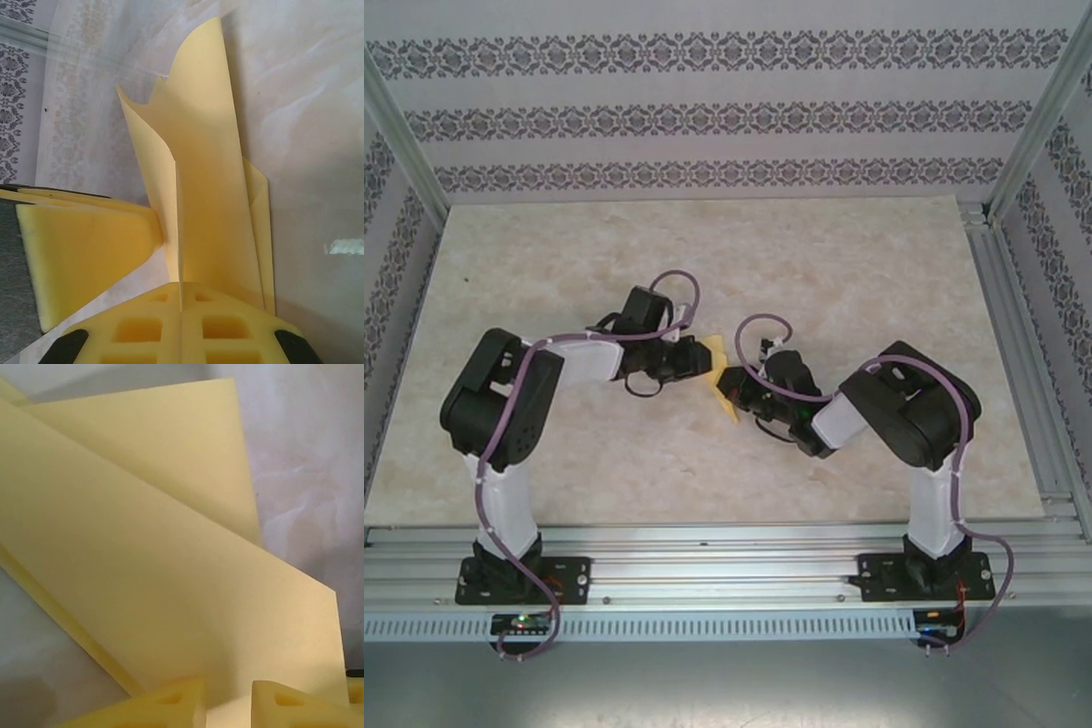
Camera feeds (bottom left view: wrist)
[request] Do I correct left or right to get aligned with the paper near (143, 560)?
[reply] Left
